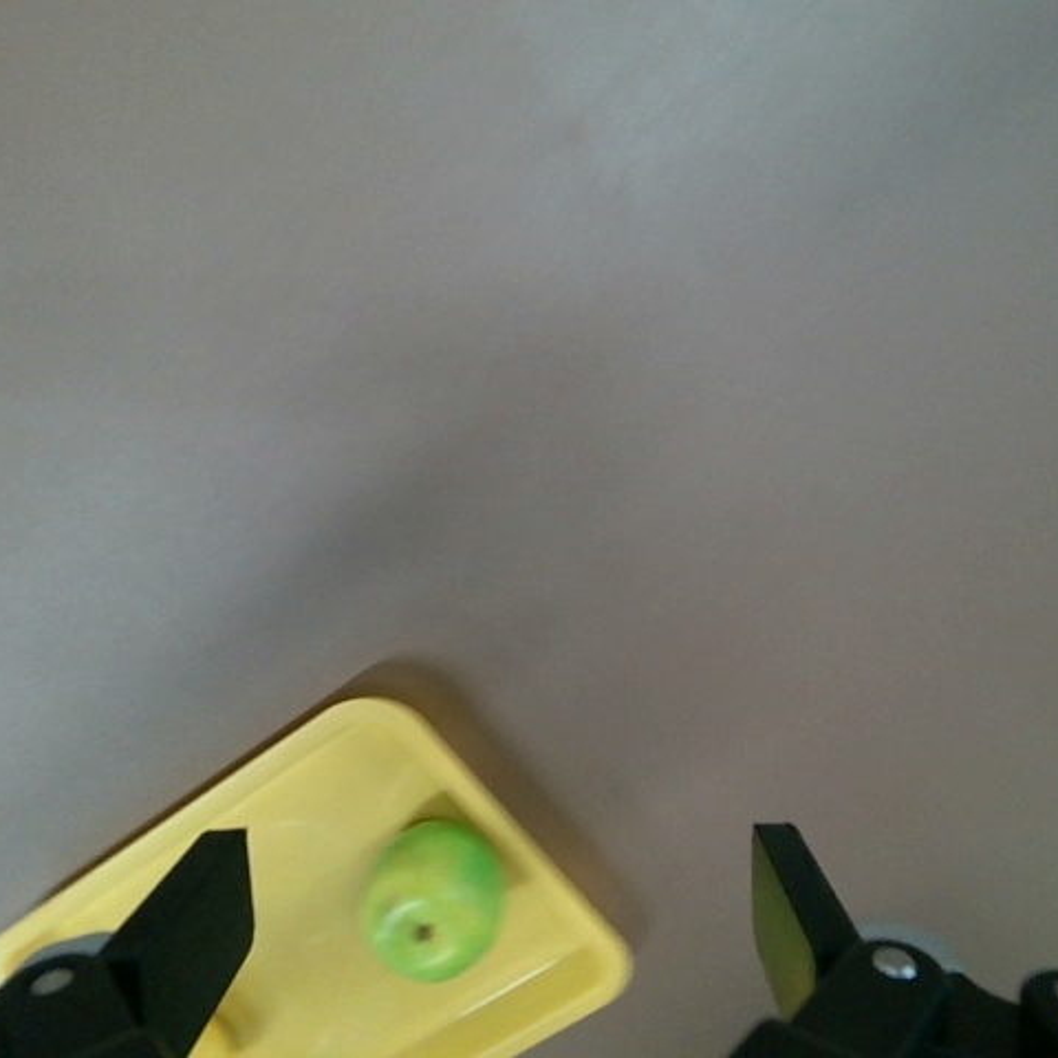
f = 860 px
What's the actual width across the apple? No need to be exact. My estimate is 3 in.
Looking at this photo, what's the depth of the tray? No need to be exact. Around 20 in.
